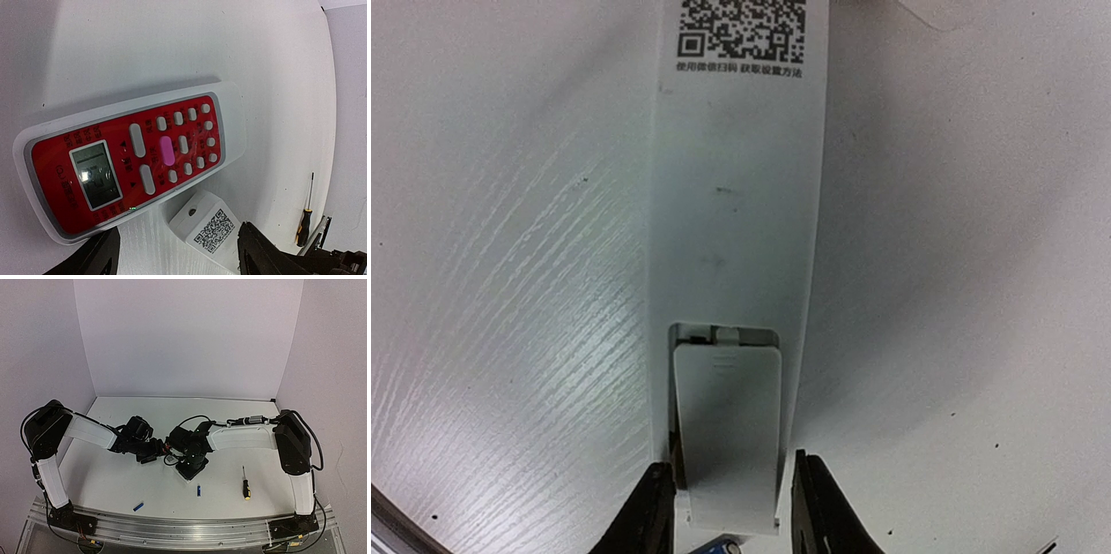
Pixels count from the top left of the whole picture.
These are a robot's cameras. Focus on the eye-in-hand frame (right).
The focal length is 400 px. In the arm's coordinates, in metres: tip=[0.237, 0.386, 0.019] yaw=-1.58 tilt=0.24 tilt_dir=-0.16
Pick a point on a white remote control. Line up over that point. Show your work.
White remote control: at (735, 208)
Spot straight below the gripper: (730, 479)
Offset right in the image ≈ 0.002 m
Offset up in the image ≈ 0.068 m
Image right, in the arm's axes = (cos(yaw), sin(yaw)) = (cos(-1.58), sin(-1.58)) = (-0.009, -1.000)
Image up, in the arm's axes = (-sin(yaw), cos(yaw)) = (1.000, -0.009)
Move = offset right × image right + offset up × image up = 0.002 × (-0.009, -1.000) + 0.068 × (1.000, -0.009) = (0.068, -0.003) m
Goal = tip + move = (0.237, 0.386) + (0.068, -0.003) = (0.305, 0.383) m
Distance to move = √(0.068² + (-0.003)²) = 0.068 m
Lined up before the move (within 0.02 m)? 0.068 ≥ 0.02, so no
